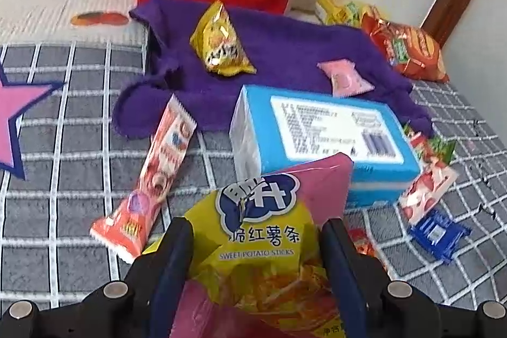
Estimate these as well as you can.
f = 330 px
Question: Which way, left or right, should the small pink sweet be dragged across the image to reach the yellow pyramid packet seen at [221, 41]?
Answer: left

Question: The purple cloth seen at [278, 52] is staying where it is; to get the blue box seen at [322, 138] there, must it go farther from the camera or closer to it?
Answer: farther

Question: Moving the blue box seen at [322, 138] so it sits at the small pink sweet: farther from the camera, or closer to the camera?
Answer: farther

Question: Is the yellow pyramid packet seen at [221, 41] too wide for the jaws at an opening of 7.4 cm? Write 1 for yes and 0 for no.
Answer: 0

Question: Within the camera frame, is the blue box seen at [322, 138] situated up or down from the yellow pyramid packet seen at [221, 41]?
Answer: down

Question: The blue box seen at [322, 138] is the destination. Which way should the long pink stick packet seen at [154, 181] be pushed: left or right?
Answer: right

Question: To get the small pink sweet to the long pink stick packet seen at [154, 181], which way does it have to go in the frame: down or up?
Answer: down

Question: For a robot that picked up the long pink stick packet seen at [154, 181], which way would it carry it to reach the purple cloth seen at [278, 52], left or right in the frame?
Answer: right

